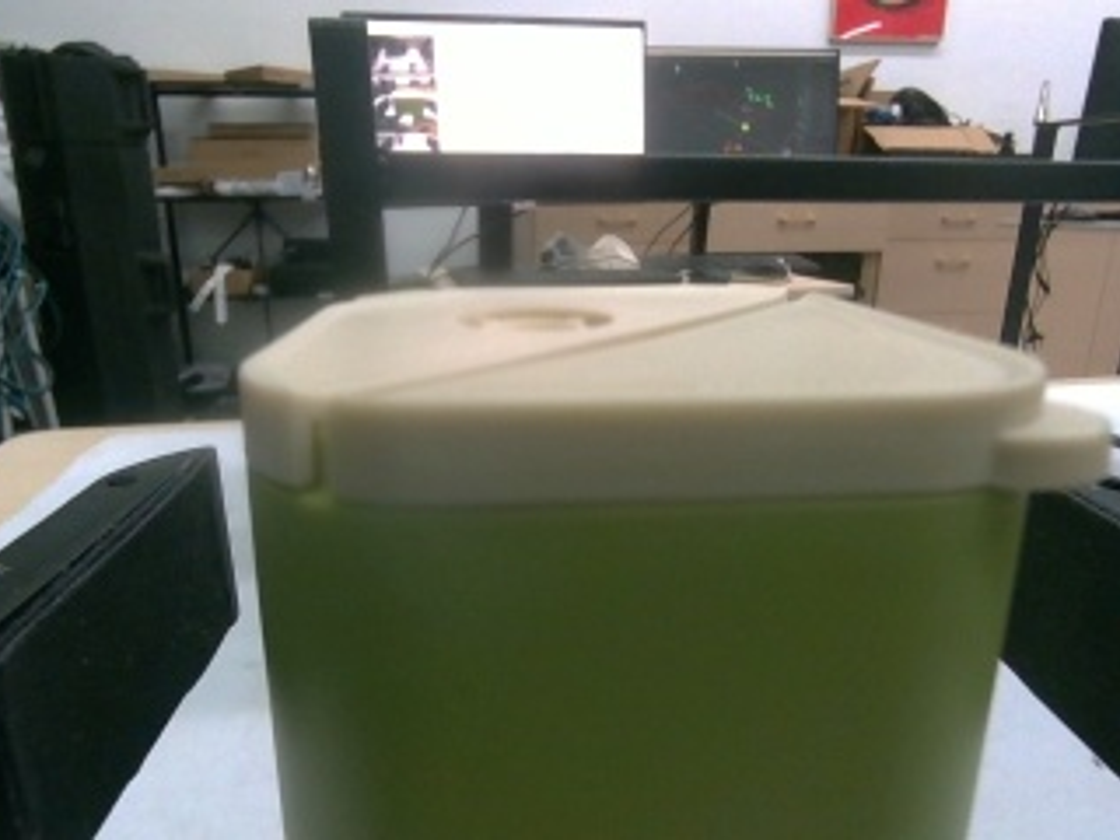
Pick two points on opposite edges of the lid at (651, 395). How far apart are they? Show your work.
Physical span: about 5.0 cm
Endpoints: (243, 395), (1041, 395)
Apparent span = 1041 - 243 = 798 px
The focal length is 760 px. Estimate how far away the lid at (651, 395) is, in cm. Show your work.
Depth = focal length * physical span / apparent span = 760 * 5.0 / 798 = 4.8 cm
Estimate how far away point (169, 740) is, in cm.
20.5
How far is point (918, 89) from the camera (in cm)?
285.1
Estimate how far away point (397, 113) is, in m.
1.486
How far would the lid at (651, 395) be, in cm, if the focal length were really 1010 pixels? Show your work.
Depth = focal length * physical span / apparent span = 1010 * 5.0 / 798 = 6.3 cm
